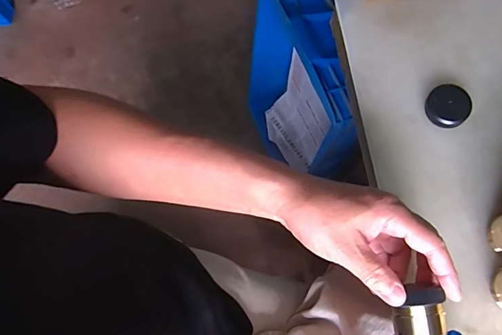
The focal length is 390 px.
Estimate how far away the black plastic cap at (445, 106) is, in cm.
40.0
